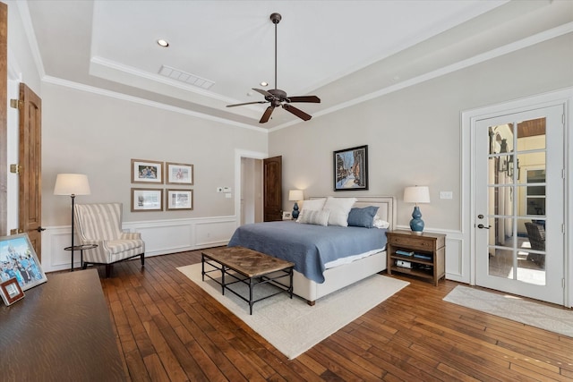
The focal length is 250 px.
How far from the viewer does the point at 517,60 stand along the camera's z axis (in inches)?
120

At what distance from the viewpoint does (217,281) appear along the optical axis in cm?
334

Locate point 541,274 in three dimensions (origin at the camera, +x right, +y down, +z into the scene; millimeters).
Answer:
(2940, 961, 2889)

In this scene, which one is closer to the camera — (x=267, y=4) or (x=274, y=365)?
(x=274, y=365)

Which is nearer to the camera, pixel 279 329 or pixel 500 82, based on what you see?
pixel 279 329

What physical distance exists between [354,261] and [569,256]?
7.44ft

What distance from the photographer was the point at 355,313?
263 cm

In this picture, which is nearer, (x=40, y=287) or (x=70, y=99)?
(x=40, y=287)

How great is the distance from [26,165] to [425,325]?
4190mm

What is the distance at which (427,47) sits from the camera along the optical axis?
10.4ft

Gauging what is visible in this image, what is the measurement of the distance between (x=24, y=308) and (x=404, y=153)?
4.41 m

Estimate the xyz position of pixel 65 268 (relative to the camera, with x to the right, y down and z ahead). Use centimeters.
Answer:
(-354, 125, 402)

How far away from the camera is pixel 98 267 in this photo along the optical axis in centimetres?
421

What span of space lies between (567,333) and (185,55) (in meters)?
5.25

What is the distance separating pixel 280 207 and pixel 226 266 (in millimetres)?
3434

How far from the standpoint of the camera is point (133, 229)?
15.2ft

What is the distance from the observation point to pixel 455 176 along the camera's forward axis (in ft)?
11.6

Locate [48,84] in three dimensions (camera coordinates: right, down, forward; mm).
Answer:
(-3705, -1661, 3900)

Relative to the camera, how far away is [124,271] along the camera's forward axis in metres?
3.97

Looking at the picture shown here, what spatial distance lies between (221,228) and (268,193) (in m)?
1.55

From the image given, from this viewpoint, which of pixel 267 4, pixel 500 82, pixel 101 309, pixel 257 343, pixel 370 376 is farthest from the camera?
pixel 500 82

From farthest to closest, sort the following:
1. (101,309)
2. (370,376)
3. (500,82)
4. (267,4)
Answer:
(500,82)
(267,4)
(370,376)
(101,309)

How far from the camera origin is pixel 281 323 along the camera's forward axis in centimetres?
242
